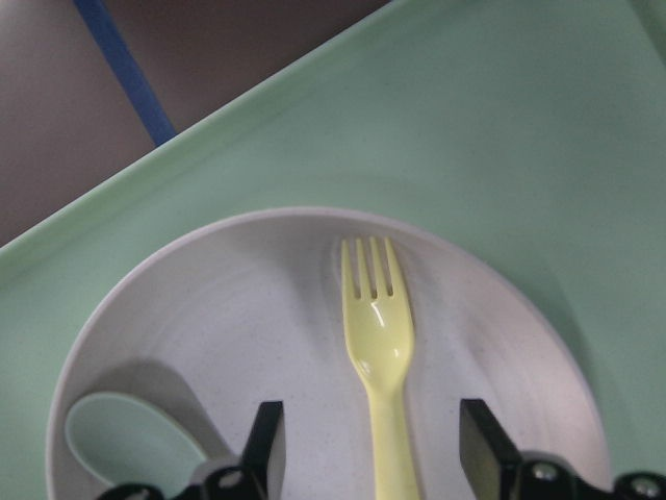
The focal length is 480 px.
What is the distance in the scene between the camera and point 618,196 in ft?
0.570

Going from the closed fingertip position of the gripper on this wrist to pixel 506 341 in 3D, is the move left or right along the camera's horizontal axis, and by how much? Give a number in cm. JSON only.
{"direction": "right", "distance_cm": 4.8}

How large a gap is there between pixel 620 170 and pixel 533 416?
93 millimetres

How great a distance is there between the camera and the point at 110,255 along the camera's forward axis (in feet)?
0.651

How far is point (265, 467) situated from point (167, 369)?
85 millimetres

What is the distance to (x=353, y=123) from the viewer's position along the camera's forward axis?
0.184 meters

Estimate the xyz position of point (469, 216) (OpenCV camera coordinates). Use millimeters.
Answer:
(51, -13, 181)

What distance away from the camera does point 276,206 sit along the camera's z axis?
189mm

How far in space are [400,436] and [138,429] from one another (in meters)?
0.097

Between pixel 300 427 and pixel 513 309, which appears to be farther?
pixel 300 427

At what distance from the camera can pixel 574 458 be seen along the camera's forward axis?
0.531 ft

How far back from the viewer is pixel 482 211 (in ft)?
0.591

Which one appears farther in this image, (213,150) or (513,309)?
(213,150)

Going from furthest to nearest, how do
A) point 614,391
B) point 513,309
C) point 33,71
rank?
point 33,71 → point 614,391 → point 513,309

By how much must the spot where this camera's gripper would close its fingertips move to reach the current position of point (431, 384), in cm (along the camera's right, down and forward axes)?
(2.4, -0.8, 2.1)

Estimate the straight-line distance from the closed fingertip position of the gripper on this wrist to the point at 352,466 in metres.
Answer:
0.037

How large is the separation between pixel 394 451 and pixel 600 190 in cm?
12.1

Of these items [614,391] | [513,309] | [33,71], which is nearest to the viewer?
[513,309]

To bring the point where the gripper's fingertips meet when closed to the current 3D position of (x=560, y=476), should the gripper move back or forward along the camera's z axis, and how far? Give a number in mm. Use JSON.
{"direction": "back", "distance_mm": 53}

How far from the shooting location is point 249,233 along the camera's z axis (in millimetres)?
168

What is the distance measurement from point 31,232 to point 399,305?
152 mm

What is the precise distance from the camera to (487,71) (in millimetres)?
177

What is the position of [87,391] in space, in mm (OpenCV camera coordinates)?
(-90, 51, 176)

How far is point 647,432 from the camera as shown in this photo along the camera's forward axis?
17.8cm

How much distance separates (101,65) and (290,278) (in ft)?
0.382

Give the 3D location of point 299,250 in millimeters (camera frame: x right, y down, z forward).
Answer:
(-13, 0, 177)

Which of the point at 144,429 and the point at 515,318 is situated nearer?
the point at 515,318
